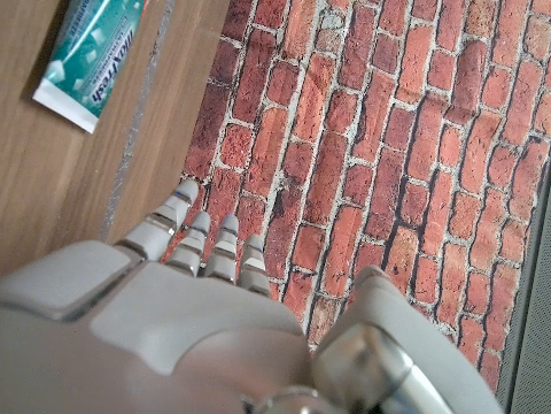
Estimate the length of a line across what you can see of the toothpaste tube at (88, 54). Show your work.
Real span: about 3.7 cm
Opposite edges: (57, 42), (120, 67)
Span in pixels = sqrt((120 - 57)^2 + (67 - 42)^2) = 68 px
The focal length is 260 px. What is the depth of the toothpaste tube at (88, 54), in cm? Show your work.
Depth = focal length * real span / span in pixels = 260 * 3.7 / 68 = 14.1 cm
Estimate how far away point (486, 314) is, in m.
0.59
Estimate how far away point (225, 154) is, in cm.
53.0
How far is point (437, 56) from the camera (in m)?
0.58
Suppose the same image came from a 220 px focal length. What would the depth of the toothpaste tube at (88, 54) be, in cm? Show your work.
Depth = focal length * real span / span in pixels = 220 * 3.7 / 68 = 12.0 cm
